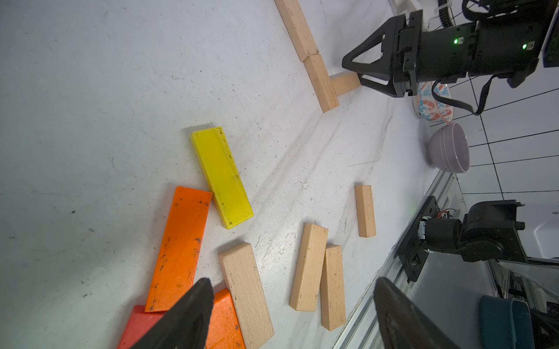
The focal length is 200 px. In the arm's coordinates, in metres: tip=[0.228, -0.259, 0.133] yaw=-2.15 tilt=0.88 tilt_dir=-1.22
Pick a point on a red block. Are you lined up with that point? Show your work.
Red block: at (142, 320)
Where the gripper would land if lowered vertically: (221, 254)
Error right in the image ≈ -0.055 m
Error up in the image ≈ -0.037 m
Image right, in the arm's axes = (cos(yaw), sin(yaw)) = (cos(-2.15), sin(-2.15)) = (-0.547, -0.837)
Image up, in the arm's axes = (-sin(yaw), cos(yaw)) = (0.837, -0.547)
Move = error right × image right + error up × image up = -0.055 × (-0.547, -0.837) + (-0.037) × (0.837, -0.547) = (-0.001, 0.066) m
New position = tip + move = (0.228, -0.259) + (-0.001, 0.066) = (0.227, -0.193) m
Distance to move = √((-0.001)² + 0.066²) = 0.066 m
Lined up (within 0.02 m)? 0.066 ≥ 0.02, so no
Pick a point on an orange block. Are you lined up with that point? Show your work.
Orange block: at (179, 251)
Where the gripper would land if lowered vertically: (221, 254)
Error right in the image ≈ -0.035 m
Error up in the image ≈ 0.006 m
Image right, in the arm's axes = (cos(yaw), sin(yaw)) = (cos(-2.15), sin(-2.15)) = (-0.547, -0.837)
Image up, in the arm's axes = (-sin(yaw), cos(yaw)) = (0.837, -0.547)
Move = error right × image right + error up × image up = -0.035 × (-0.547, -0.837) + 0.006 × (0.837, -0.547) = (0.024, 0.026) m
New position = tip + move = (0.228, -0.259) + (0.024, 0.026) = (0.252, -0.233) m
Distance to move = √(0.024² + 0.026²) = 0.035 m
Lined up (within 0.02 m)? 0.035 ≥ 0.02, so no
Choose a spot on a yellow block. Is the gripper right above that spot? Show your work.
Yellow block: at (210, 143)
Where the gripper would land if lowered vertically: (221, 254)
Error right in the image ≈ -0.018 m
Error up in the image ≈ 0.093 m
Image right, in the arm's axes = (cos(yaw), sin(yaw)) = (cos(-2.15), sin(-2.15)) = (-0.547, -0.837)
Image up, in the arm's axes = (-sin(yaw), cos(yaw)) = (0.837, -0.547)
Move = error right × image right + error up × image up = -0.018 × (-0.547, -0.837) + 0.093 × (0.837, -0.547) = (0.088, -0.036) m
New position = tip + move = (0.228, -0.259) + (0.088, -0.036) = (0.316, -0.295) m
Distance to move = √(0.088² + (-0.036)²) = 0.095 m
Lined up (within 0.02 m)? 0.095 ≥ 0.02, so no
